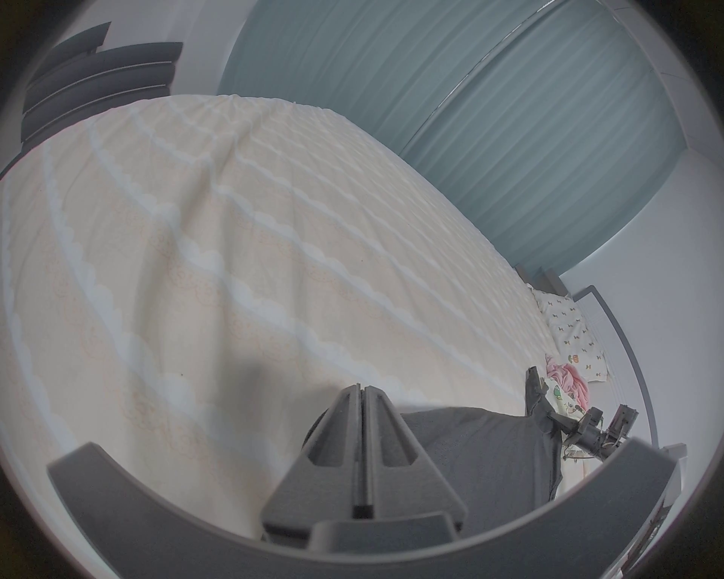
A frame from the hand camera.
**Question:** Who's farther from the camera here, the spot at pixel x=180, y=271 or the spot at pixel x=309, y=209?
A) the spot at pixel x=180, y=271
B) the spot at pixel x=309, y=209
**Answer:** B

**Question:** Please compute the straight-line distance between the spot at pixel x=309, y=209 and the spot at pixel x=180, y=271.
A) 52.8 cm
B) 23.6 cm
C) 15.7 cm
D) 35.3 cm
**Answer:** C

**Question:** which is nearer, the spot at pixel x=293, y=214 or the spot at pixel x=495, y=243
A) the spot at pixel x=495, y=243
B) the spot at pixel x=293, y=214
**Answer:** B

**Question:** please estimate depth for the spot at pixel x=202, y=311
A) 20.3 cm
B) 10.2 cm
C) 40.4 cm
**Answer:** B

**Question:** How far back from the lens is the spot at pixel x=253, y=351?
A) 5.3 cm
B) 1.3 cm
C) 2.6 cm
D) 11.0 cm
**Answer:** D

